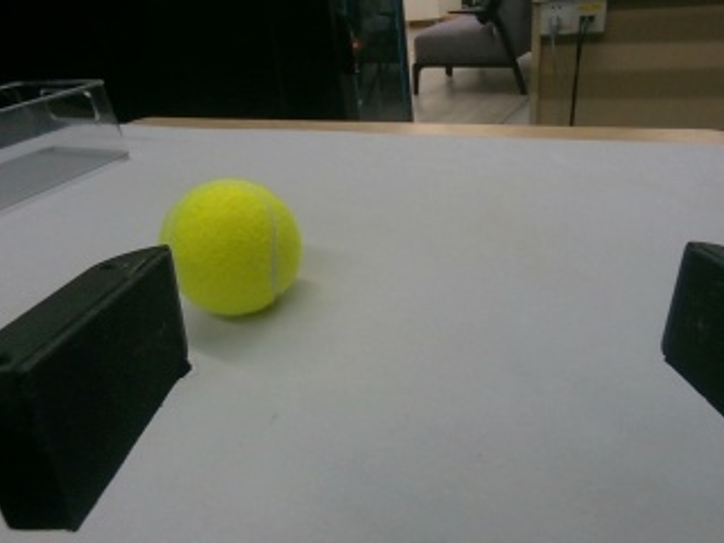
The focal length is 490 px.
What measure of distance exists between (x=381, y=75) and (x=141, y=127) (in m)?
1.431

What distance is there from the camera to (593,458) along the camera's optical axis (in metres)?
0.153

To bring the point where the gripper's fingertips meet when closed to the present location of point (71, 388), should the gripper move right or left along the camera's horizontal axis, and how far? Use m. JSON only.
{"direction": "left", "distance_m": 0.051}

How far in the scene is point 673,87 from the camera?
1.294m

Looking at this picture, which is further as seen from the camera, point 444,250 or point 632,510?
point 444,250

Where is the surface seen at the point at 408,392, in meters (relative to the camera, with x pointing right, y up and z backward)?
(0.018, -0.047, -0.191)

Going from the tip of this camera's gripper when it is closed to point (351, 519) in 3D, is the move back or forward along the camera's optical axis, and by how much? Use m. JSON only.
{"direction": "forward", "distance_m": 0.040}

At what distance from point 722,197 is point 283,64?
134.2 cm

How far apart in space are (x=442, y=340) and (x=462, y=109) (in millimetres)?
3027

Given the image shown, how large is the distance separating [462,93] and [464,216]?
3.353 m

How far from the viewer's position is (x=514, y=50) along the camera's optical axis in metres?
3.084

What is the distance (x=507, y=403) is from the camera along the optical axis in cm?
17.7

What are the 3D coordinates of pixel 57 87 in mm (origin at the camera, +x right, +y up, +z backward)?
(-305, 185, -508)

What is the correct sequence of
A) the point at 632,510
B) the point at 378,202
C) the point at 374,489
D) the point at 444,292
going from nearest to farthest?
the point at 632,510 → the point at 374,489 → the point at 444,292 → the point at 378,202

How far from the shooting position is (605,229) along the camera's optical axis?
265 mm

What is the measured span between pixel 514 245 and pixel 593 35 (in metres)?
1.383

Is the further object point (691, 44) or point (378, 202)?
point (691, 44)

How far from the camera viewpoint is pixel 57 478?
6.1 centimetres

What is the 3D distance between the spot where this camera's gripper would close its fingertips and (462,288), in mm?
134

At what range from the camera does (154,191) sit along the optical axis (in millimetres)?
440

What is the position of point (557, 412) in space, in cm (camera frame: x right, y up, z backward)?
(6.9, -5.0, -17.0)

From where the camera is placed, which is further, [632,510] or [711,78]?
[711,78]

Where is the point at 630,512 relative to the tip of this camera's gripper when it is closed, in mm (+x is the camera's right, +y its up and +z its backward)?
(62, -63, -25)

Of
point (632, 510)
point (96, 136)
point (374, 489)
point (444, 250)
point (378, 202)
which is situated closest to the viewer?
point (632, 510)

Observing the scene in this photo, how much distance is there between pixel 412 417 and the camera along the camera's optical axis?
0.180m

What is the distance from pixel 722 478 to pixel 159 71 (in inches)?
44.97

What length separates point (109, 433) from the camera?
71 millimetres
